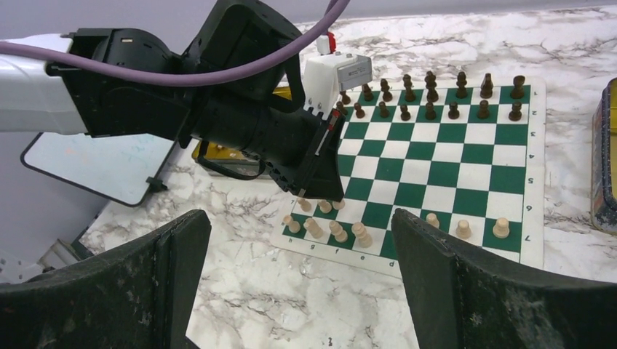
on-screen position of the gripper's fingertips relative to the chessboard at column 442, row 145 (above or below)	below
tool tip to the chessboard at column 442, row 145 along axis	0.240 m
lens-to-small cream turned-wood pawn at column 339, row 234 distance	0.410 m
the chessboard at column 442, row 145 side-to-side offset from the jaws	right: 0.194 m
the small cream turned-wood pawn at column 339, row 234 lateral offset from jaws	right: 0.043 m
